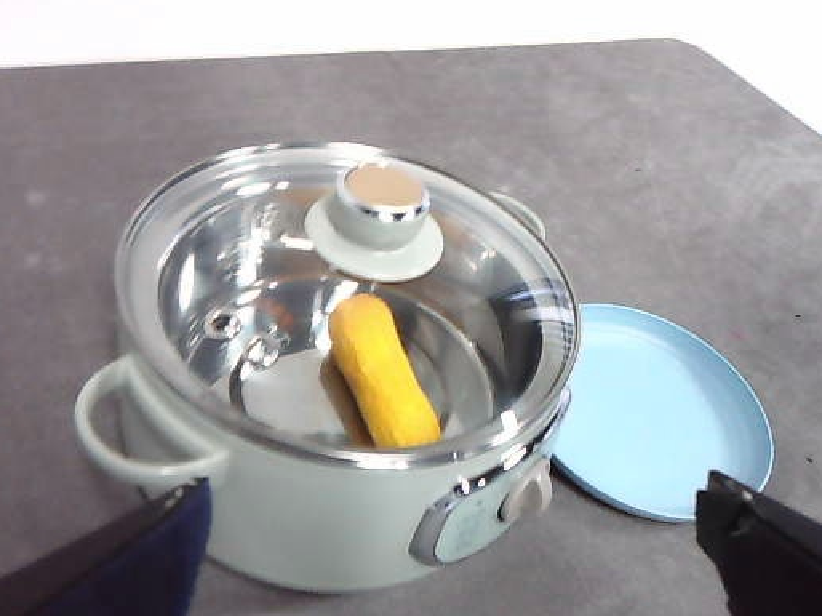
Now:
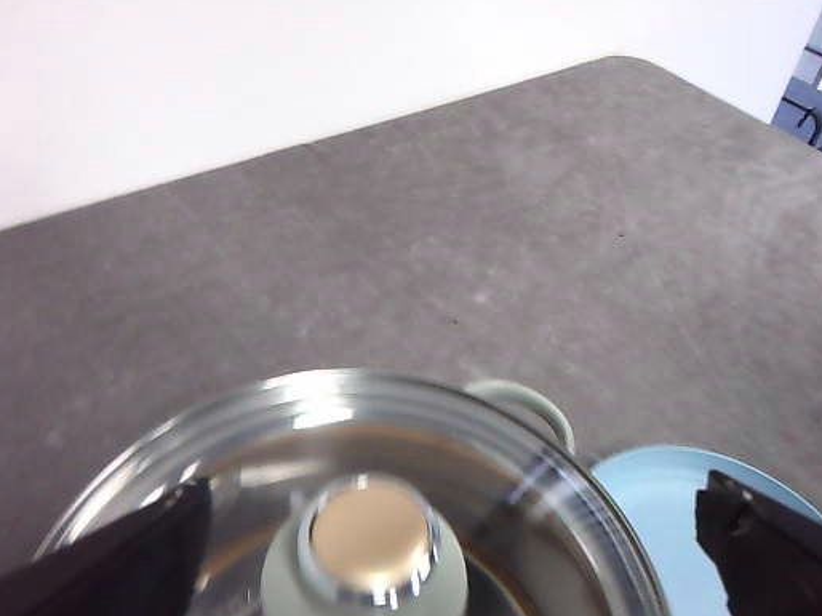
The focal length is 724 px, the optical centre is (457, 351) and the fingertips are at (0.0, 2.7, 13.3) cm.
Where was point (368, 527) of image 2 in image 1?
[385, 188]
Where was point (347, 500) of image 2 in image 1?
[374, 171]
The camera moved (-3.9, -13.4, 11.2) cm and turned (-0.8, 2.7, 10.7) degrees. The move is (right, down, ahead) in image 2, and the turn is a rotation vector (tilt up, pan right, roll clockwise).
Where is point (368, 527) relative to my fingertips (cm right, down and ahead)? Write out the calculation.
In image 1: (385, 188)
Lens distortion: small
With the camera's turn undone = (385, 188) rotated by (0.8, -2.7, -10.7) degrees = (320, 196)
Disparity in y = 196 - 527 = -331 px
Pixels from centre = 196 - 351 = -155 px
Depth = (focal length × move down - pixels from centre × move ahead) / disparity = (724 × (-13.4) - (-155) × 11.2) / (-331) = (-9701.6 - (-1736)) / (-331) = -7965.6 / (-331) = 24.1 cm
Right of the camera = (x - centre x) × depth / focal length = (368 - 457) × 24.1 / 724 = -3.0 cm
Down from the camera = (y - centre y) × depth / focal length = (527 - 351) × 24.1 / 724 = 5.9 cm
From the fingertips = (right, down, depth) - fingertips = (-3.0, 5.9, 24.1) - (0.0, 2.7, 13.3) = (-3.0, 3.2, 10.8) cm
Would the fingertips close on that exact spot? no
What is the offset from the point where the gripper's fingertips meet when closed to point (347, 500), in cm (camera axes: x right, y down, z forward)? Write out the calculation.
In image 1: (374, 171)
Lens distortion: small
With the camera's turn undone = (374, 171) rotated by (0.8, -2.7, -10.7) degrees = (306, 181)
Disparity in y = 181 - 500 = -319 px
Pixels from centre = 181 - 351 = -170 px
Depth = (focal length × move down - pixels from centre × move ahead) / disparity = (724 × (-13.4) - (-170) × 11.2) / (-319) = (-9701.6 - (-1904)) / (-319) = -7797.6 / (-319) = 24.4 cm
Right of the camera = (x - centre x) × depth / focal length = (347 - 457) × 24.4 / 724 = -3.7 cm
Down from the camera = (y - centre y) × depth / focal length = (500 - 351) × 24.4 / 724 = 5.0 cm
From the fingertips = (right, down, depth) - fingertips = (-3.7, 5.0, 24.4) - (0.0, 2.7, 13.3) = (-3.7, 2.3, 11.1) cm
Would the fingertips close on that exact spot? no
